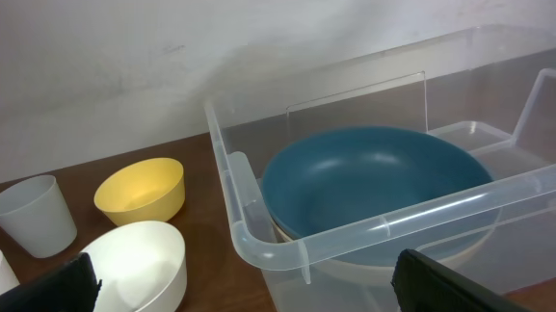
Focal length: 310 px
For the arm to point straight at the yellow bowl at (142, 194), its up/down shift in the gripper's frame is 0.171 m down.
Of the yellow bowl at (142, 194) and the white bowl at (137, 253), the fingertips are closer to the white bowl.
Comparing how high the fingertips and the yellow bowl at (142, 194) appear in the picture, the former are lower.
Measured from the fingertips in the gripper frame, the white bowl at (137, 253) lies 0.121 m left, 0.171 m down and 0.188 m forward.
